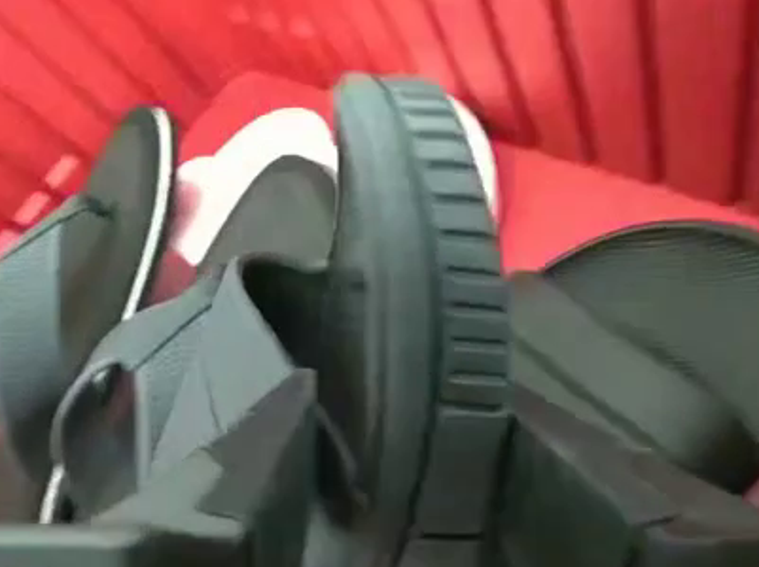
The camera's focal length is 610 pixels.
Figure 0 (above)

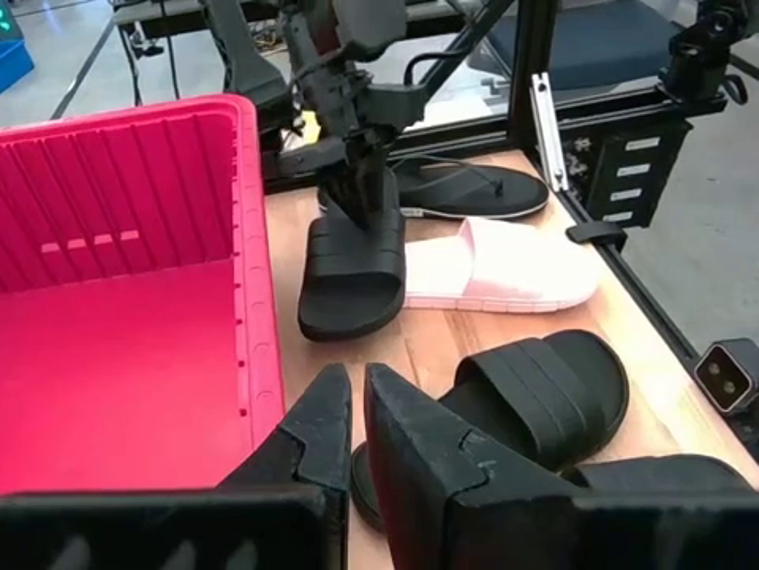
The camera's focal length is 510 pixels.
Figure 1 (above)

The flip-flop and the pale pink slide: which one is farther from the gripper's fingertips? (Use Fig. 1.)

the pale pink slide

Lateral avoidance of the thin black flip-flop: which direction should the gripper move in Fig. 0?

right

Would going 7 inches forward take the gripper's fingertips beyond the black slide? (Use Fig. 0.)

yes

